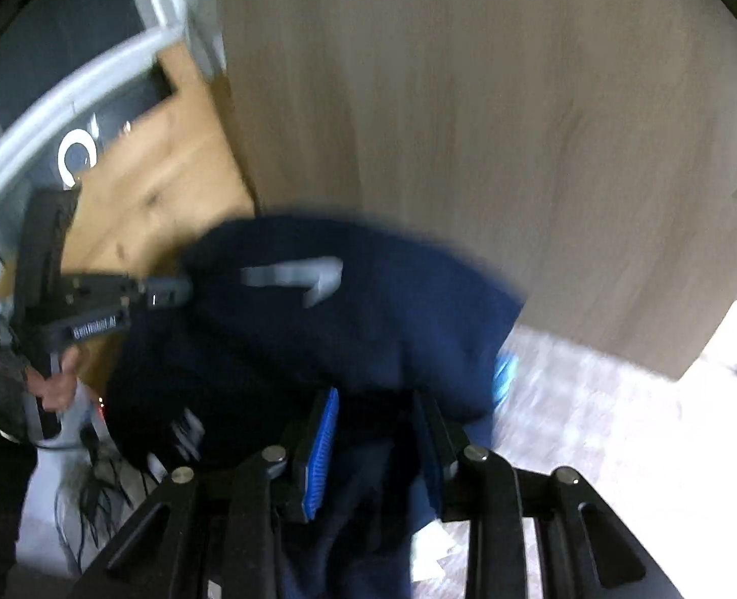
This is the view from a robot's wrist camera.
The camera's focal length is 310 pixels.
camera-to-surface at (612, 443) distance ... 0.201 meters
camera-to-surface at (249, 477) distance ... 0.064 meters
camera-to-surface at (481, 201) distance ... 0.228 meters
